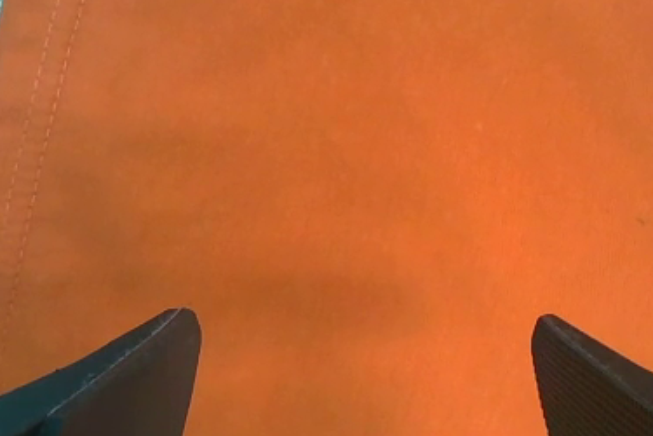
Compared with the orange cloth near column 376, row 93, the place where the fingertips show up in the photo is lower.
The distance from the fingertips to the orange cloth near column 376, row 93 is 8.4 centimeters.
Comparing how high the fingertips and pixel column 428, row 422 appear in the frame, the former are higher.
